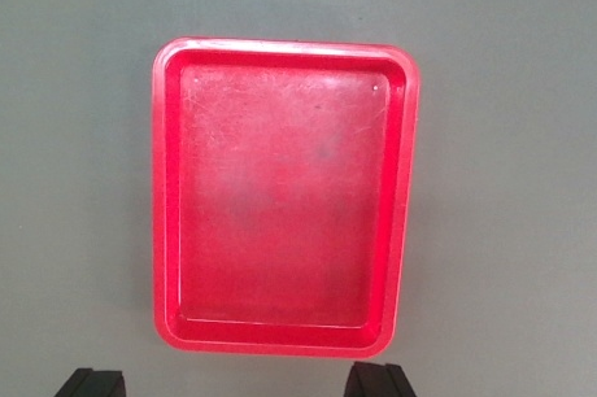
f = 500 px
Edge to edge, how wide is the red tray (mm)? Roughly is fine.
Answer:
267 millimetres
